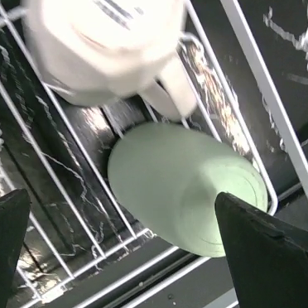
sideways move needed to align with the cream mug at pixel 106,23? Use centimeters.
Left: 0.7 cm.

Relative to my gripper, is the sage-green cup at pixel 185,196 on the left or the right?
Right.

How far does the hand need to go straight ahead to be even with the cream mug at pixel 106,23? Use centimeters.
4.2 cm.

